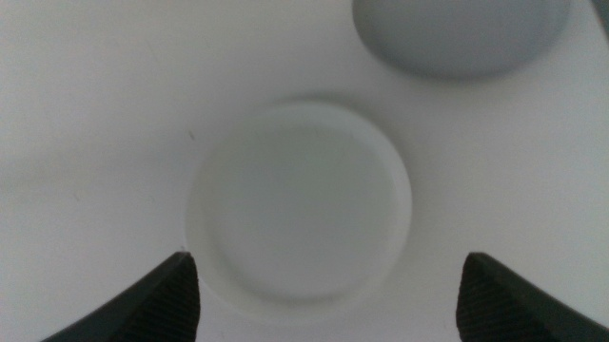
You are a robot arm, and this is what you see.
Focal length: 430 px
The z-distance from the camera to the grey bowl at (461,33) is 383 mm.
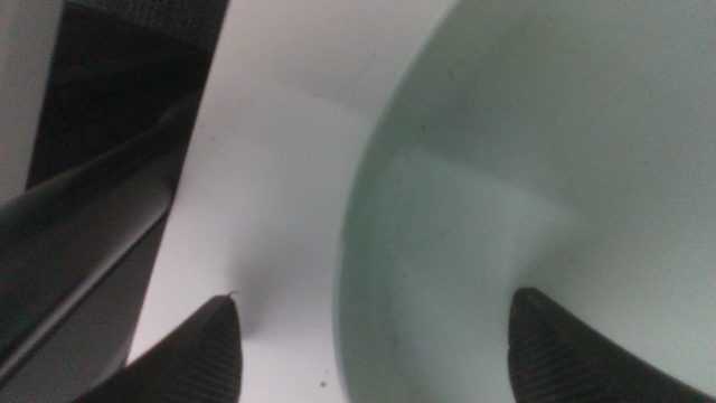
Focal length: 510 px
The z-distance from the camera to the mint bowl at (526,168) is 118 mm.
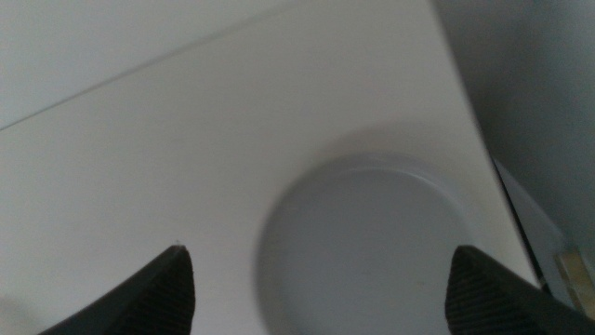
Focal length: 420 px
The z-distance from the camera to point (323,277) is 345 mm.
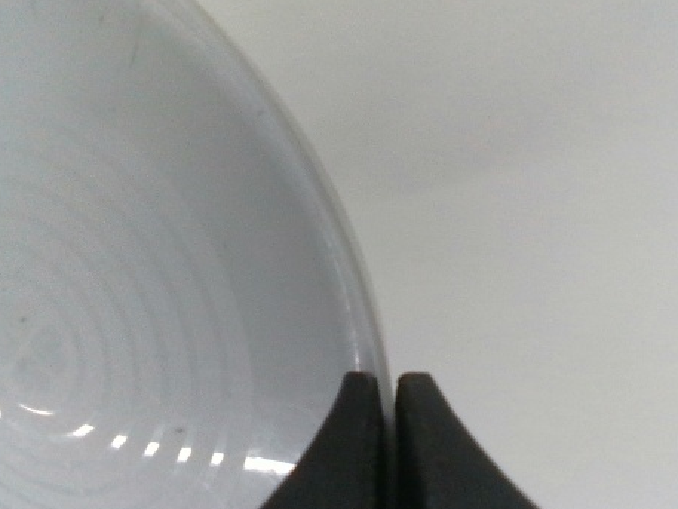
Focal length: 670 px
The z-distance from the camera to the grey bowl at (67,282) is 144 mm.
